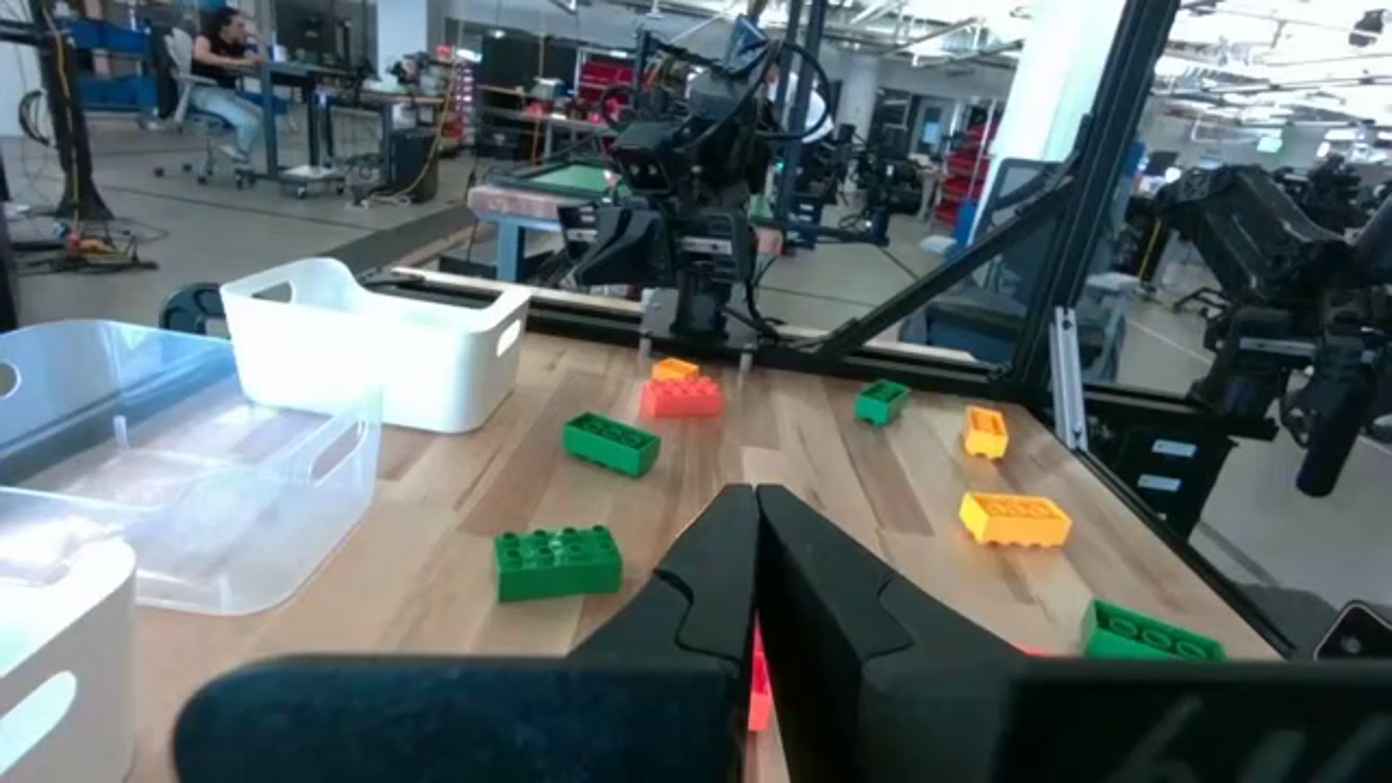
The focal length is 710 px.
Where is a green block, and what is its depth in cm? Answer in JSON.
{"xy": [553, 562], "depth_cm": 36.0}
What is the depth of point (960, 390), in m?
0.75
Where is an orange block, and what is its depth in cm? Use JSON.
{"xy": [1023, 520], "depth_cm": 47.1}
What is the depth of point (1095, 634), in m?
0.37
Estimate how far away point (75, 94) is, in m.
3.39
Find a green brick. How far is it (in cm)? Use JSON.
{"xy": [1123, 634], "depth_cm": 36.5}
